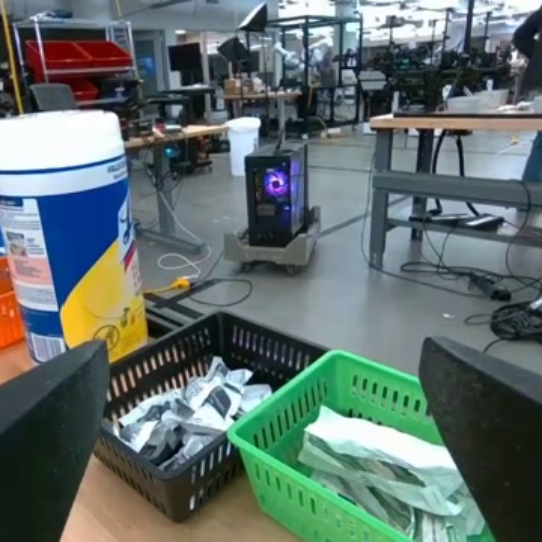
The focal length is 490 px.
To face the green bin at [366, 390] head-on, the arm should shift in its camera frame down.
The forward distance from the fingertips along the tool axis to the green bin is 17.3 centimeters.
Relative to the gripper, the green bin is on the right.
